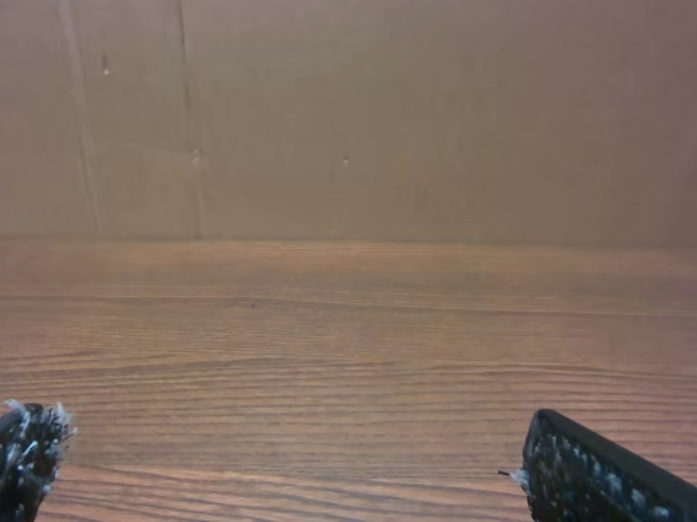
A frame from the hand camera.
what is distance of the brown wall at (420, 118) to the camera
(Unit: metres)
0.585 m
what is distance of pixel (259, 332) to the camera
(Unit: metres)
0.448 m
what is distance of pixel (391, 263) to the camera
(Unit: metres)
0.598 m
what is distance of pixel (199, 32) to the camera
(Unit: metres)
0.530 m
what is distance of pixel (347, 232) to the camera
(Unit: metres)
0.644 m
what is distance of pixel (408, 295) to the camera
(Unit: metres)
0.527 m
